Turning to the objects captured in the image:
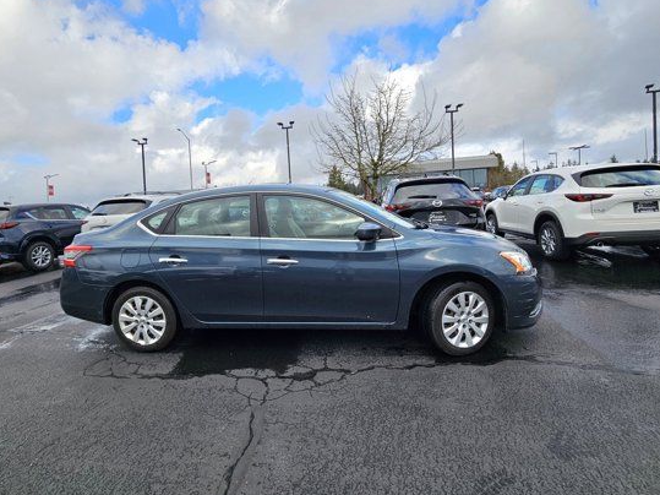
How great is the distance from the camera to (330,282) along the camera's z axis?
3867mm

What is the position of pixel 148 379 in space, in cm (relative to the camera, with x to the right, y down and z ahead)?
(-152, 110, 363)

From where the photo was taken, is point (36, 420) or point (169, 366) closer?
point (36, 420)

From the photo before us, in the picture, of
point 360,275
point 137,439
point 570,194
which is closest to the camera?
point 137,439

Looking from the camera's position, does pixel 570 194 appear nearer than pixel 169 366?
No

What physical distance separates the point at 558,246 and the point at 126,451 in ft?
24.6

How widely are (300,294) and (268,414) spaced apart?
115cm

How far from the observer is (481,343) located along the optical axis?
394 cm

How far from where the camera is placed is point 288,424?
115 inches

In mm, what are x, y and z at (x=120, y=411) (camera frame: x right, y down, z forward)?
(-1501, 1168, 3105)

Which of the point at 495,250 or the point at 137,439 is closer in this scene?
the point at 137,439

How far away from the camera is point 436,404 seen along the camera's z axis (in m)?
3.13

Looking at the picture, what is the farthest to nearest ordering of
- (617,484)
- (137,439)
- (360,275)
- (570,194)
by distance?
(570,194), (360,275), (137,439), (617,484)

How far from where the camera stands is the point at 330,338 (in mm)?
4473

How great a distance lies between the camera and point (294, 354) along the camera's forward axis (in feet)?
13.4

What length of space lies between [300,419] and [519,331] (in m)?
2.67

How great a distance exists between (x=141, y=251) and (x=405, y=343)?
267cm

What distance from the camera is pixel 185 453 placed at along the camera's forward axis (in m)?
2.60

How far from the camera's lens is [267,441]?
2731 millimetres

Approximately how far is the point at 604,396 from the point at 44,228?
11.1 meters

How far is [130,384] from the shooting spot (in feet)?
11.6

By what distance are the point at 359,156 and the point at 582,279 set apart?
16.7 m

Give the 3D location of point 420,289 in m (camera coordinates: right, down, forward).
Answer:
(0.80, 0.37, 3.96)
